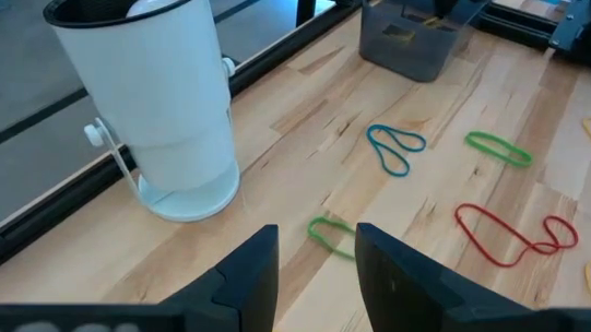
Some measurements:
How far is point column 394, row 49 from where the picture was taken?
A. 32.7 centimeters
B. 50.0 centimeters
B
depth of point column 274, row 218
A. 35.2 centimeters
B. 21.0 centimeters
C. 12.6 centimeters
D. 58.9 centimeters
A
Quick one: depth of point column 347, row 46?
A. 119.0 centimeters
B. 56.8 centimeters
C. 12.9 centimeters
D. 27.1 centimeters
B
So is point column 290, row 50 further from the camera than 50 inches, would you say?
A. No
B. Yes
A
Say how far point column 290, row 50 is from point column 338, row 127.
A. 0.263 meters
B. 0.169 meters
B
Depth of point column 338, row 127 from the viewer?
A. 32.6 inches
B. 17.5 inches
B
